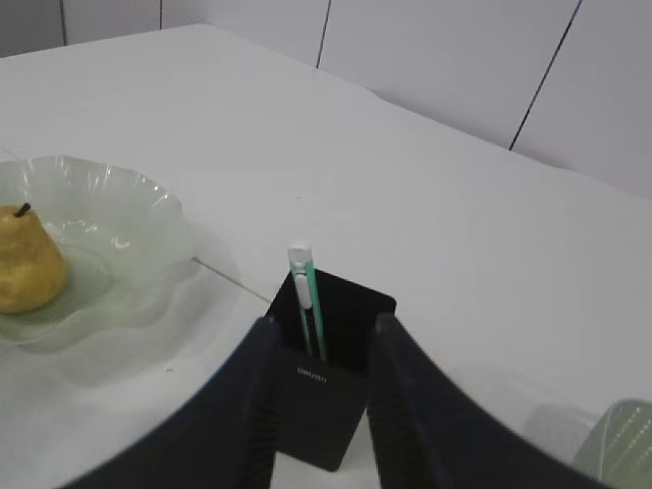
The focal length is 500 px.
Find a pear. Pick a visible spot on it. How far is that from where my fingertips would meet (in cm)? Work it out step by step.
Where the fingertips would meet: at (322, 329), depth: about 12.1 cm
Pear: at (24, 259), depth: about 35.6 cm
Ahead = object depth - fingertip depth = 35.6 - 12.1 = 23.5 cm
Right of the fingertips: about -21.3 cm
Down from the fingertips: about -0.1 cm
Total distance = sqrt(ahead^2 + right^2 + down^2) = sqrt(23.5^2 + (-21.3)^2 + (-0.1)^2) = 31.7 cm
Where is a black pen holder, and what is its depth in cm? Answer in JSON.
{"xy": [316, 406], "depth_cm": 30.2}
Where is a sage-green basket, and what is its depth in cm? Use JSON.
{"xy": [622, 437], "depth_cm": 33.2}
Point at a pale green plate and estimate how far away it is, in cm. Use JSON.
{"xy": [133, 220], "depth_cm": 46.4}
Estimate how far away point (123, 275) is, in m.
0.43
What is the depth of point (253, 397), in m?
0.08
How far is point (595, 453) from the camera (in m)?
0.29
